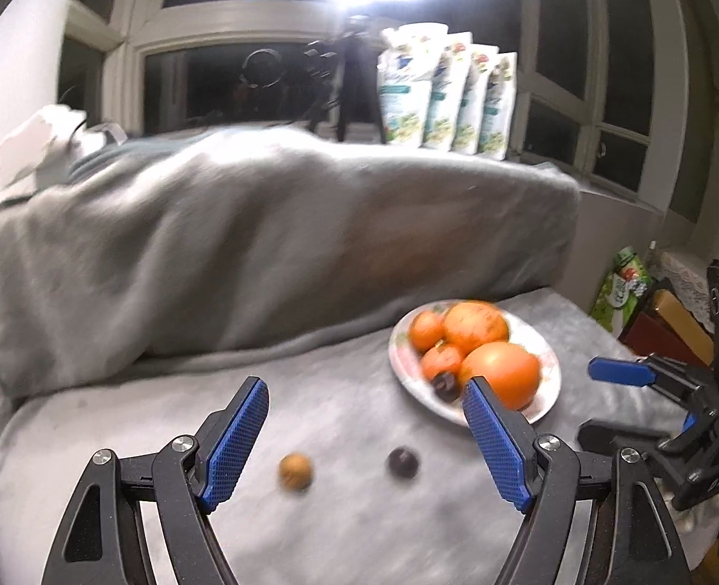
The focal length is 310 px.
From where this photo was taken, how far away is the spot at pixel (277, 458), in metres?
0.207 metres

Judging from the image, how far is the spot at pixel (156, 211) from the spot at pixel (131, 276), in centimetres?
5.9 centimetres

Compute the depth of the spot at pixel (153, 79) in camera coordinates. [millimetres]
626 millimetres

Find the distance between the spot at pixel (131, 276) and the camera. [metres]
0.201 metres

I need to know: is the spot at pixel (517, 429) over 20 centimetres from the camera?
No

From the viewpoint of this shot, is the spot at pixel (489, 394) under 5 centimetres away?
No

